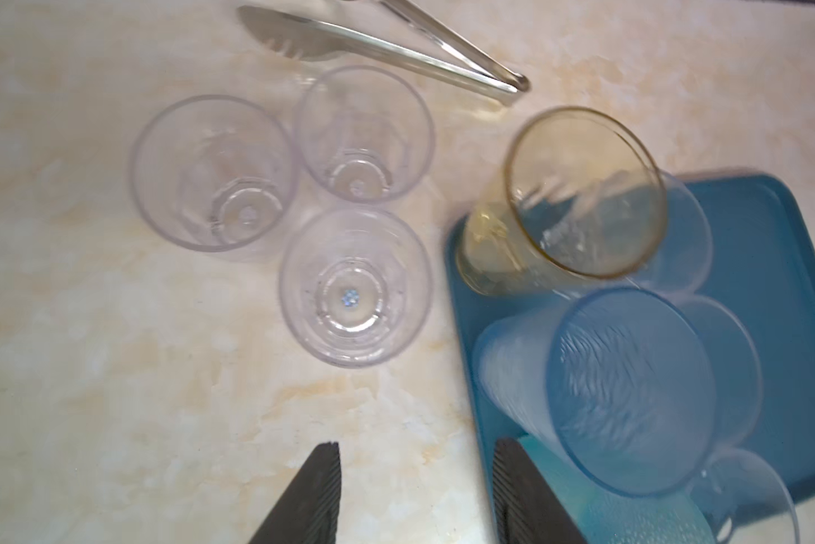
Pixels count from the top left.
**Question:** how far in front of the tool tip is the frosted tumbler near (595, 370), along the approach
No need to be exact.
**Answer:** Roughly 6 cm.

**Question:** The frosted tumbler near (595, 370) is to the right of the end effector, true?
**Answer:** yes

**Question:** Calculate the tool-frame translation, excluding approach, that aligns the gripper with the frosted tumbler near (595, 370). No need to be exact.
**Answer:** Right by 8 cm and down by 3 cm.

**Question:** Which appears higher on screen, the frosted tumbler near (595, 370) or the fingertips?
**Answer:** The frosted tumbler near (595, 370).

